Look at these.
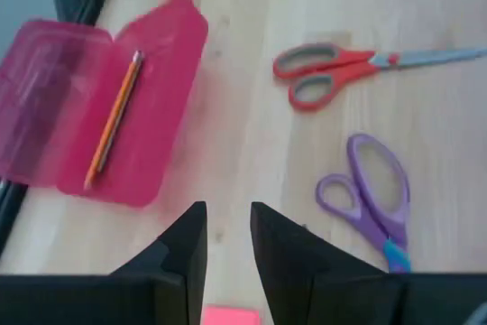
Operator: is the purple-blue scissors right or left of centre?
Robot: Right
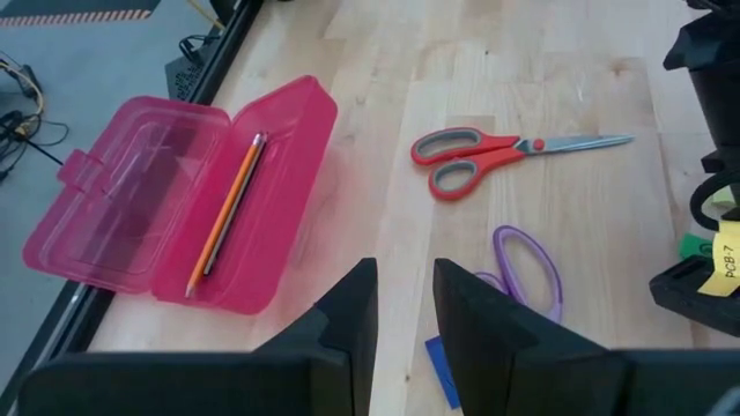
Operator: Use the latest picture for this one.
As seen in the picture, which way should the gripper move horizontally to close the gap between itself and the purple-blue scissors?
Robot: Right
